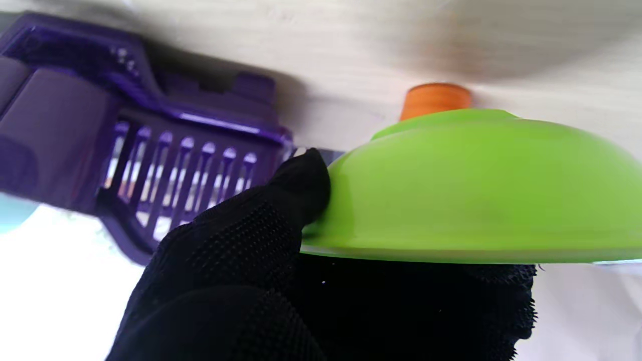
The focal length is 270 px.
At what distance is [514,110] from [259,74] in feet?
0.814

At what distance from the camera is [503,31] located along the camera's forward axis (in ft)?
0.527

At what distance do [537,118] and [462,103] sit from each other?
3.71 inches

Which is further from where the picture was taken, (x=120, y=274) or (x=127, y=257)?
(x=120, y=274)

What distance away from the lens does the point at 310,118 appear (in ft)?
1.317

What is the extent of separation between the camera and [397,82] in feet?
0.807

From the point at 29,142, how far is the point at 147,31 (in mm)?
127

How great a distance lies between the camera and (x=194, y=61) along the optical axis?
0.281 m

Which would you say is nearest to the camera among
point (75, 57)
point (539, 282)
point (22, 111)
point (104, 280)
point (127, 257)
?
point (22, 111)

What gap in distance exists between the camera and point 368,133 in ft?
1.367

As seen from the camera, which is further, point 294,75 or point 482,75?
point 294,75

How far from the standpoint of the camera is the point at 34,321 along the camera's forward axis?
28.55 inches

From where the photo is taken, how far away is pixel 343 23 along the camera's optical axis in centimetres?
18.2

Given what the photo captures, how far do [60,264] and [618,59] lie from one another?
42.63 inches

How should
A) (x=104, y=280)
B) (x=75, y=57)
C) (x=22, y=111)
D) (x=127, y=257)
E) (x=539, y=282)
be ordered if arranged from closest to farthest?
(x=22, y=111) → (x=127, y=257) → (x=75, y=57) → (x=539, y=282) → (x=104, y=280)

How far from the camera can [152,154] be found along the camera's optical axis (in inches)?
10.09

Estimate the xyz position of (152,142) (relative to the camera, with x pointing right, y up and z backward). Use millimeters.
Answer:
(-150, 41, -257)

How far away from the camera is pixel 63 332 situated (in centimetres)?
72.3

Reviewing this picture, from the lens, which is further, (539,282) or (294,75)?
(539,282)

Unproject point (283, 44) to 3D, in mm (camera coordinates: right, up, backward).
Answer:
(-23, 113, -221)

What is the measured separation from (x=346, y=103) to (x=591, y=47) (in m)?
0.203

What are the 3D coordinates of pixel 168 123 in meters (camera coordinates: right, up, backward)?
(-0.137, 0.059, -0.261)

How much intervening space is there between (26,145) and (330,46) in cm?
23.0
